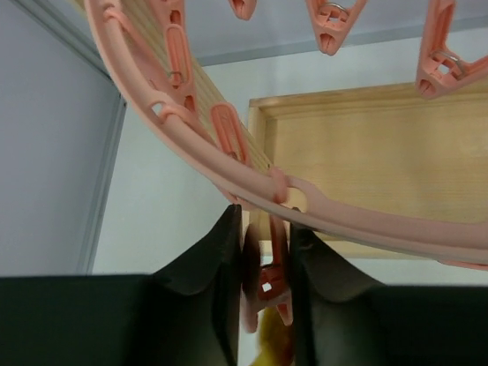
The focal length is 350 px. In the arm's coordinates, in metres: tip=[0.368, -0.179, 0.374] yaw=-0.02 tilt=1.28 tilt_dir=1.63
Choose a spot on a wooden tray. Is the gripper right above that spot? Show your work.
Wooden tray: at (449, 158)
Where the gripper would land: (265, 215)
Gap right in the picture ≈ 0.170 m
Gap up in the picture ≈ 0.159 m
Picture right, in the arm's axes = (cos(yaw), sin(yaw)) = (cos(-0.02), sin(-0.02)) = (1.000, -0.020)
Picture up, in the arm's axes = (-sin(yaw), cos(yaw)) = (0.020, 1.000)
Move = gap right · picture right + gap up · picture up = 0.170 · (1.000, -0.020) + 0.159 · (0.020, 1.000) = (0.173, 0.156) m
New position = tip + move = (0.368, -0.179) + (0.173, 0.156) = (0.541, -0.023) m
Distance to move = √(0.173² + 0.156²) = 0.233 m
Lined up (within 0.02 m)? 0.233 ≥ 0.02, so no
